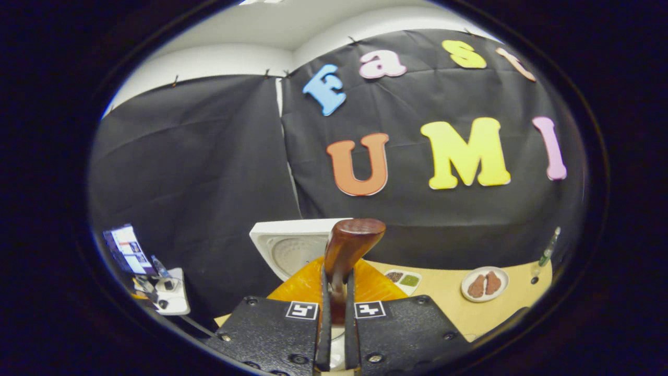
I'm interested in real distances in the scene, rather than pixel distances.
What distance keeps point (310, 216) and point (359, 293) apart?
84.2 centimetres

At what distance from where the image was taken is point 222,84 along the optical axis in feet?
2.348

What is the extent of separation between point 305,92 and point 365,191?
2.301 feet

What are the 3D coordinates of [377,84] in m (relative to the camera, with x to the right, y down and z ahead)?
(0.197, -0.568, 0.615)

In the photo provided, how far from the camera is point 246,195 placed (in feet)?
2.965

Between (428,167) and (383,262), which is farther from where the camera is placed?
(383,262)

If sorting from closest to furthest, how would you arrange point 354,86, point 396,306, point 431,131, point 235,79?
point 396,306 < point 431,131 < point 354,86 < point 235,79

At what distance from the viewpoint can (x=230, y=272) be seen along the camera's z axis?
2.638 ft

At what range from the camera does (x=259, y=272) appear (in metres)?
0.954

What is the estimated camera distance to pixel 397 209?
26.20 inches

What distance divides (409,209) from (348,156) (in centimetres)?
37.5

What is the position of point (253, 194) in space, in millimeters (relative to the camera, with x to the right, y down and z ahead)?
(-474, 14, 900)

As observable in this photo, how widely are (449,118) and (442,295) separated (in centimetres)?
73.9

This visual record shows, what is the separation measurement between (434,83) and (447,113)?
0.589 feet

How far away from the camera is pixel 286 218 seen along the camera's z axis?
0.901 m

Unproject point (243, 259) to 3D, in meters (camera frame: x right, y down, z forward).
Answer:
(-0.590, 0.496, 0.897)

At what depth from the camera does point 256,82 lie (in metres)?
0.831

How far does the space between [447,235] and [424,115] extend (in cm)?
56.0

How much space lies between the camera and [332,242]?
0.089 m

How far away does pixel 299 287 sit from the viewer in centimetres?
8.9

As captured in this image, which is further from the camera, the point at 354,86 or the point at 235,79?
the point at 235,79

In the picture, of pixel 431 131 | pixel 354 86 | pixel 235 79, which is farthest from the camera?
pixel 235 79

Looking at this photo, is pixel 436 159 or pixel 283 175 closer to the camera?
pixel 436 159
